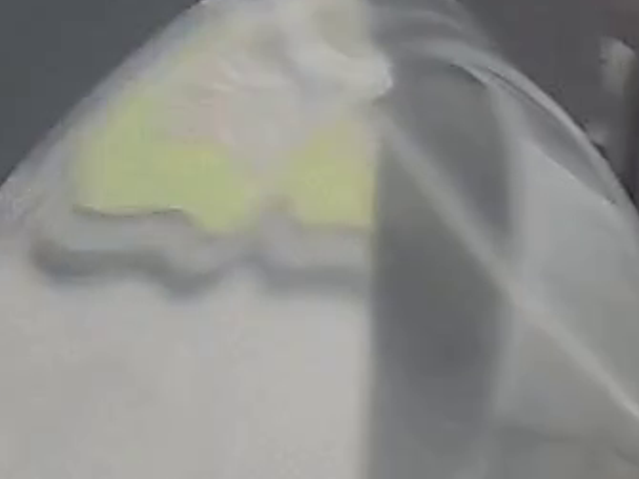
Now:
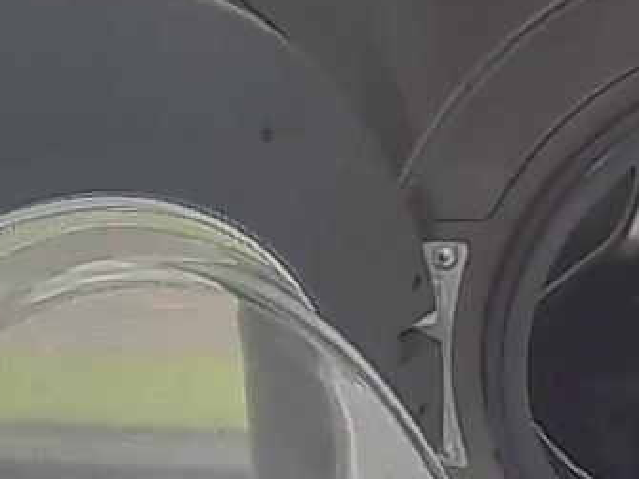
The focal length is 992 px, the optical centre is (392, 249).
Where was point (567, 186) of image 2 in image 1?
out of view
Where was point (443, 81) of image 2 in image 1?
out of view
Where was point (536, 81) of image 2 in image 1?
out of view
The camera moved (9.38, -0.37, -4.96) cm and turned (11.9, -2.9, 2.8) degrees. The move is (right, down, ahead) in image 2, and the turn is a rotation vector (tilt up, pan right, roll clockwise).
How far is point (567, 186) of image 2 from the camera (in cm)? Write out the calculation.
Match in image 1: out of view, so can't triangulate
Depth: about 49.6 cm
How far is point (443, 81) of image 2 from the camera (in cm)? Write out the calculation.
Match in image 1: out of view, so can't triangulate
Depth: about 47.8 cm
